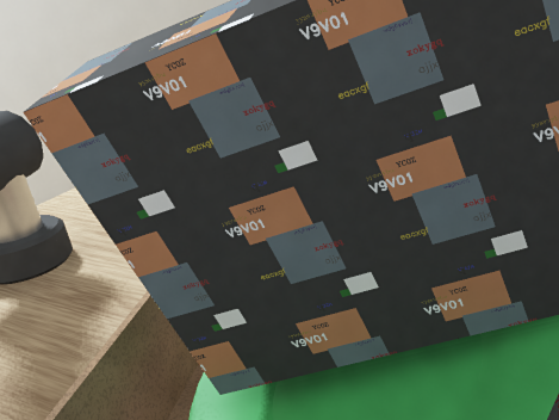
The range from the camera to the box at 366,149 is 10.0 inches.
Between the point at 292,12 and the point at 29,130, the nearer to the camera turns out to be the point at 292,12.
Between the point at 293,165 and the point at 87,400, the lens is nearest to the point at 293,165.
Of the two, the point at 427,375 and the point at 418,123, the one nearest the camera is the point at 418,123.
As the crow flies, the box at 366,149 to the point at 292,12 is 2.2 inches.
